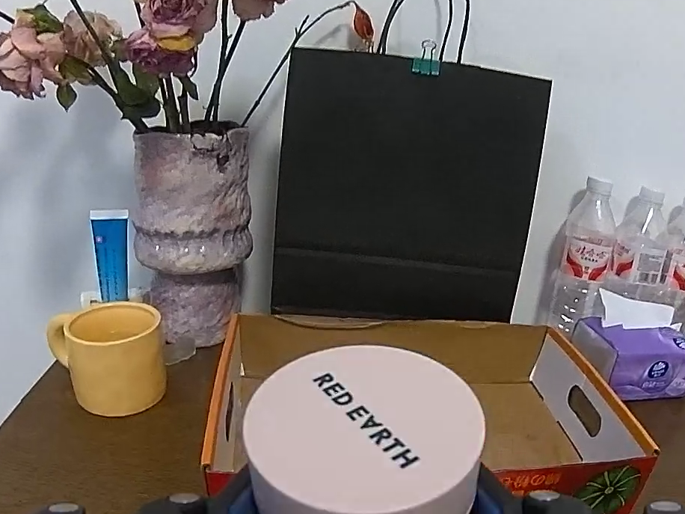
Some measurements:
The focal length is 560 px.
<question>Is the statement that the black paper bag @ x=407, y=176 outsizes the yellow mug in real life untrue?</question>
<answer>No.</answer>
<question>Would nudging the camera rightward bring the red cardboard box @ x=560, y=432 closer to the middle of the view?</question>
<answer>Yes.</answer>
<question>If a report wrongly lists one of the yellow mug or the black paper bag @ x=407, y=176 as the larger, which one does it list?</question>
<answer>The yellow mug.</answer>
